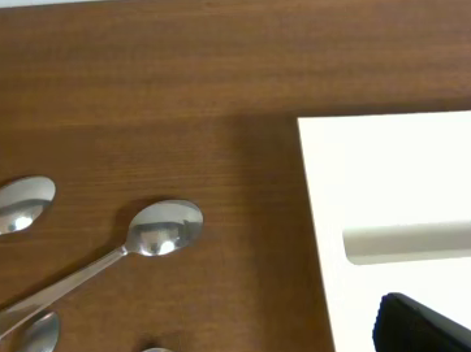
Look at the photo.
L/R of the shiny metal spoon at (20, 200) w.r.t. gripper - Left.
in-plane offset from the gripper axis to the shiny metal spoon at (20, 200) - 130 mm left, then 102 mm down.
